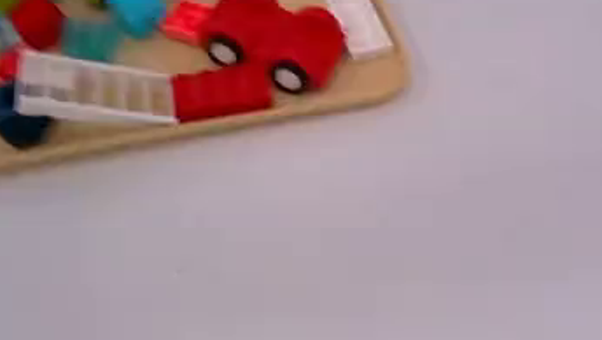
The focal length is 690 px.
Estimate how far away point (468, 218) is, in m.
0.415
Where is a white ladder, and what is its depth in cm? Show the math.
Position in the image: (65, 88)
Opposite edges: (18, 81), (174, 103)
Apparent size = sqrt((174 - 18)^2 + (103 - 81)^2) = 158 px
True size: about 9.7 cm
Distance = focal length * true size / apparent size = 690 * 9.7 / 158 = 42.4 cm
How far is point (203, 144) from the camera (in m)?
0.451
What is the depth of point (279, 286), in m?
0.390
